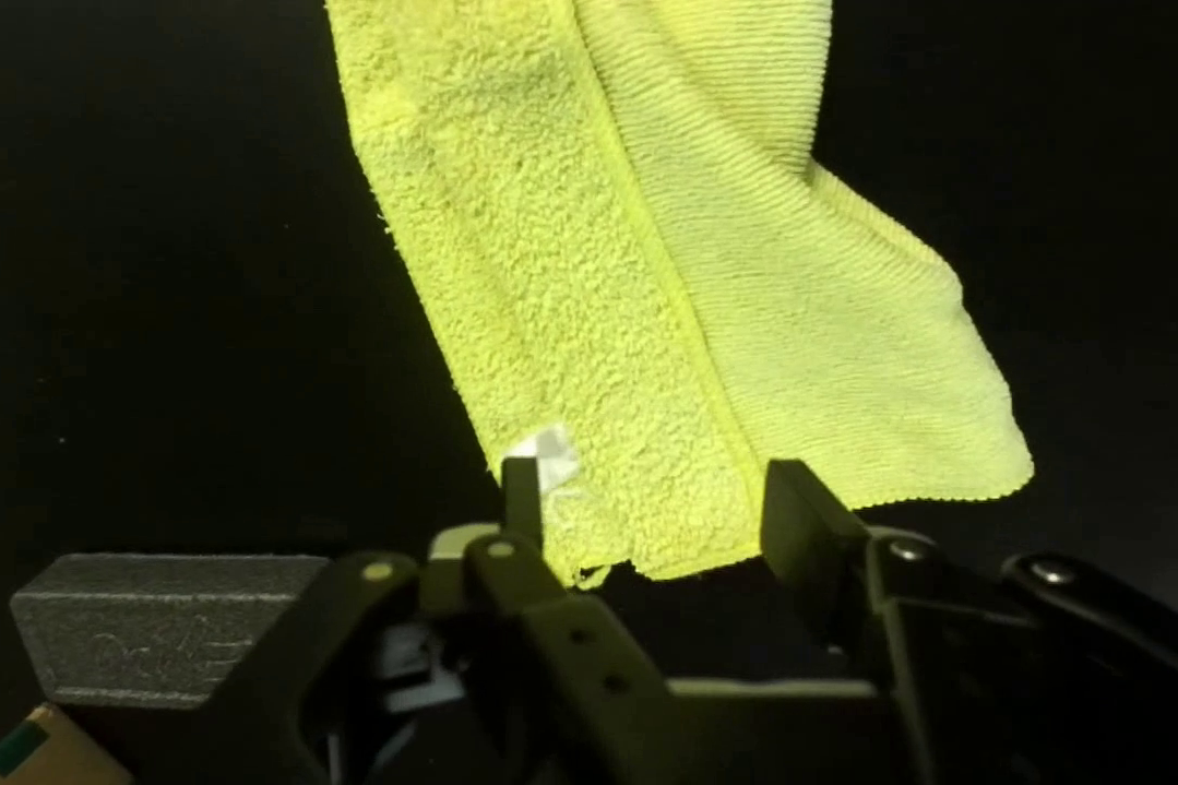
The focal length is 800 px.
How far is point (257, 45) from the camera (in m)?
0.246
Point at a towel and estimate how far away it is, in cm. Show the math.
Location: (702, 324)
Edges: (439, 344), (832, 175)
Span in the image = √((832 - 439)² + (344 - 175)²) = 428 px
Actual span ≈ 12.1 cm
Depth = focal length × actual span / span in the image = 800 × 12.1 / 428 = 22.6 cm
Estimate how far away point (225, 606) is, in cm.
28.7
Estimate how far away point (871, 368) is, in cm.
21.7
